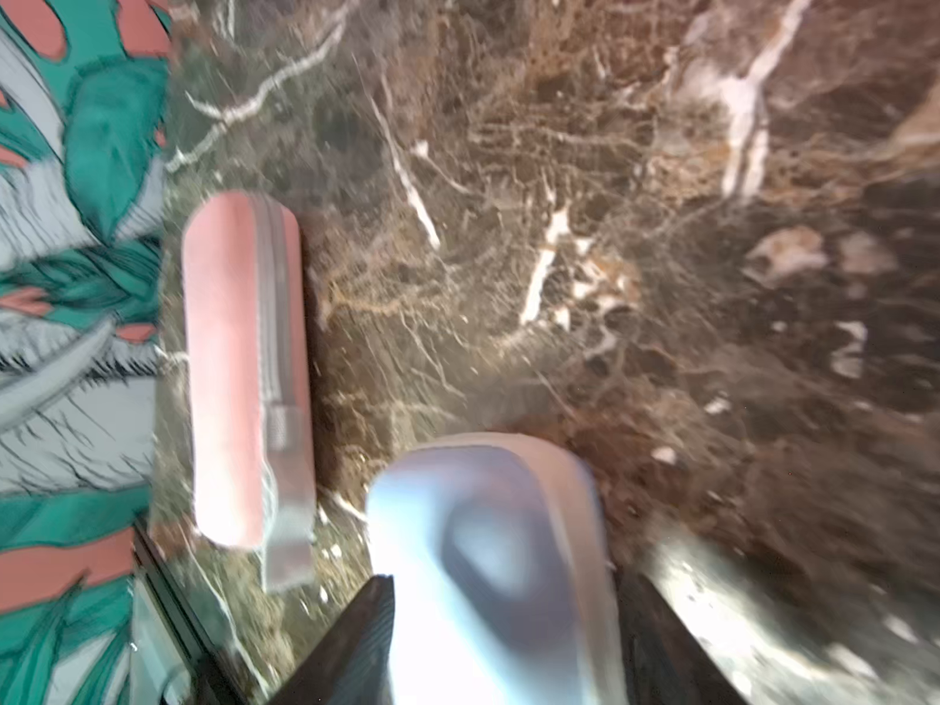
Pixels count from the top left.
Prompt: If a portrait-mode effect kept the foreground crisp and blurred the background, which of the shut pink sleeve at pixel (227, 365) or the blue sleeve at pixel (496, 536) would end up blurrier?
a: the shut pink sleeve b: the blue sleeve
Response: a

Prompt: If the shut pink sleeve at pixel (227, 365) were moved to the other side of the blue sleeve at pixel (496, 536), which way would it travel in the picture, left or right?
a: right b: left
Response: a

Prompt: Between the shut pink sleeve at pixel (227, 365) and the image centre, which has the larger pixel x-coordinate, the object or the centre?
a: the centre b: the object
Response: a

